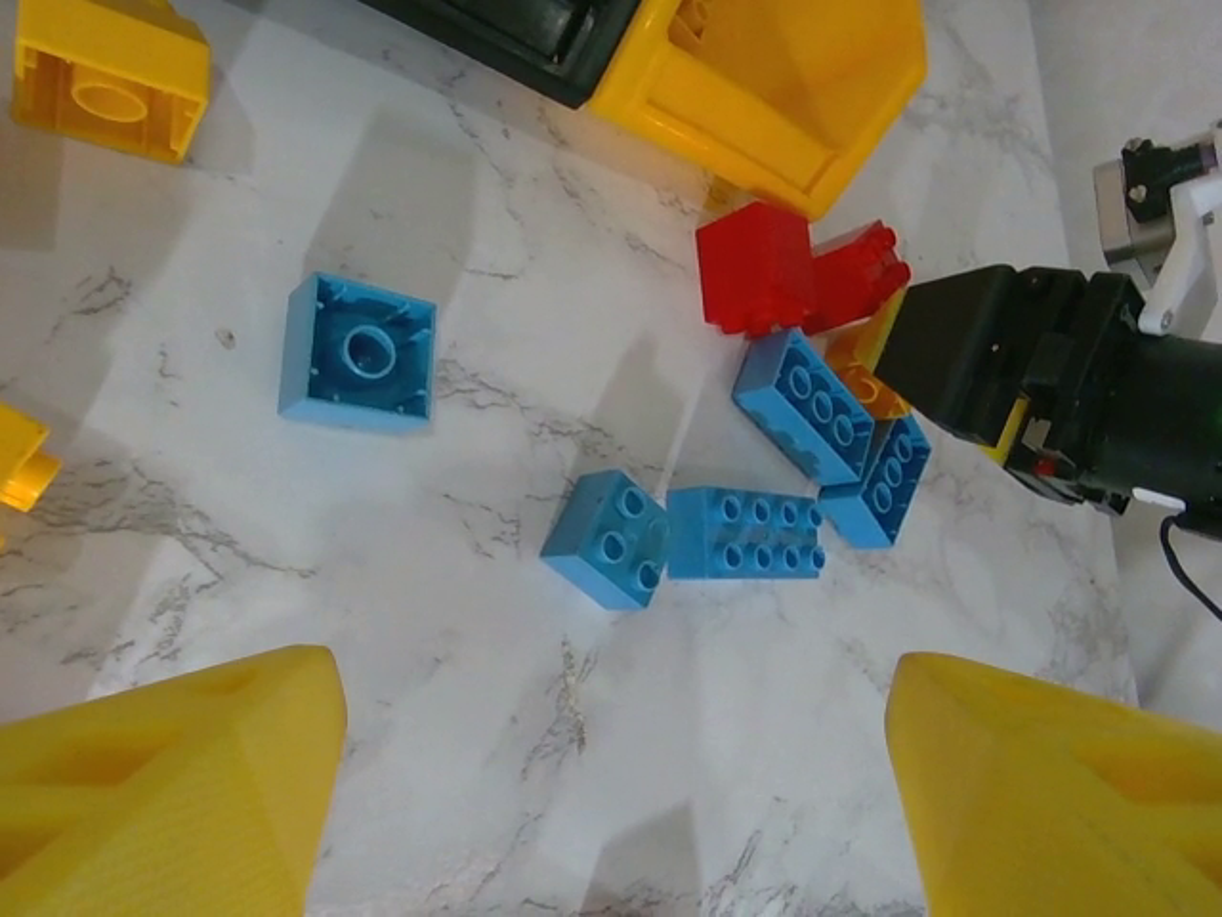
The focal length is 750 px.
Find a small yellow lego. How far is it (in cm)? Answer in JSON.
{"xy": [111, 71], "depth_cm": 14.4}
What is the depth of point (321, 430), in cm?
19.2
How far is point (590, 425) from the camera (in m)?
0.250
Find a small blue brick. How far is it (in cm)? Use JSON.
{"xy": [608, 539], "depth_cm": 22.1}
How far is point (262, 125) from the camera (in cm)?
19.3
